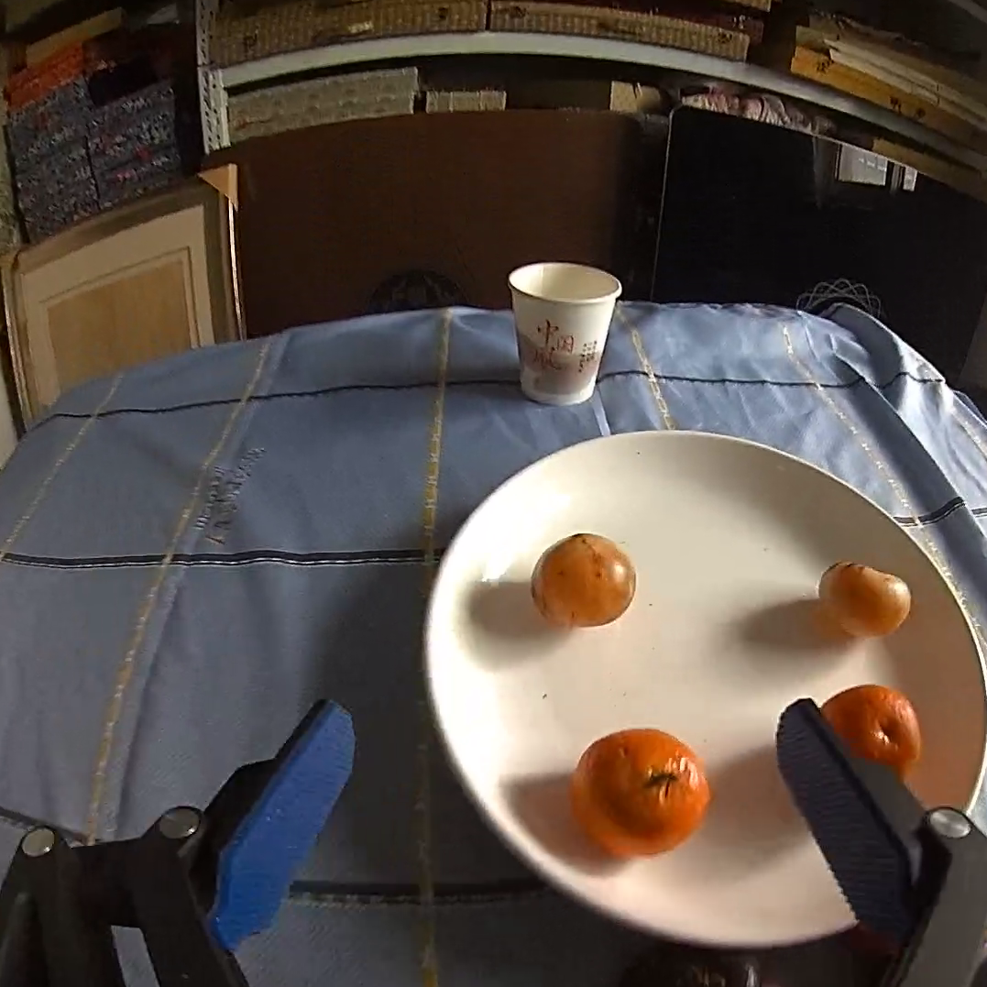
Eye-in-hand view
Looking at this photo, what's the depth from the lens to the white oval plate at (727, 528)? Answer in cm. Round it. Around 30 cm.
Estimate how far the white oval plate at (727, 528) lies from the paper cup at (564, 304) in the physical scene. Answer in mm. Around 164 mm.
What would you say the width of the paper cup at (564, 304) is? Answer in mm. Around 58 mm.
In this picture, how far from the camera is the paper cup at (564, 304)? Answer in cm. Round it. Around 32 cm.
